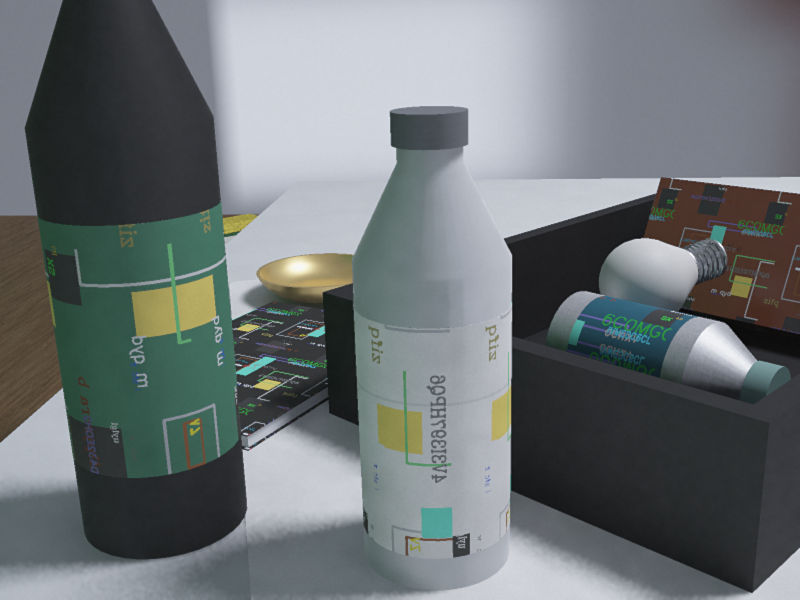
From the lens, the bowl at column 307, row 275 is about 81.0 cm away.
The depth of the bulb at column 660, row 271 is 55.3 cm.
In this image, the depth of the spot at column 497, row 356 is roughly 36.5 cm.
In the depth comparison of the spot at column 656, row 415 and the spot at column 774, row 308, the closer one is the spot at column 656, row 415.
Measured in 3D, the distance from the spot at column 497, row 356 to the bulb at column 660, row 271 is 22.4 cm.
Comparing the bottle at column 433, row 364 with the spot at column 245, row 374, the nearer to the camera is the bottle at column 433, row 364.
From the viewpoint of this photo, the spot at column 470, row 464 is 37.0 cm away.
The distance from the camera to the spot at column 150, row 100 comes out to 36.3 cm.
